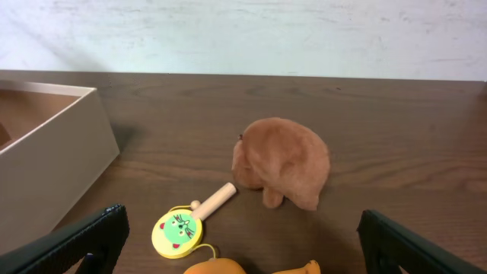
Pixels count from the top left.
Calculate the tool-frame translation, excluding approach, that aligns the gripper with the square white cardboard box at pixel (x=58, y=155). Left 18.8cm / down 5.1cm
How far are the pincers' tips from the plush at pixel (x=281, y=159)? About 15.7cm
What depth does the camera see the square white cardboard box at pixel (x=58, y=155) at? About 25.0cm
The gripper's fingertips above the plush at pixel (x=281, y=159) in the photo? No
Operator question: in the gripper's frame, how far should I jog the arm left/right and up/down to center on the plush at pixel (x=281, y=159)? Right 3.9cm / down 5.2cm
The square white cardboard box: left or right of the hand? Left
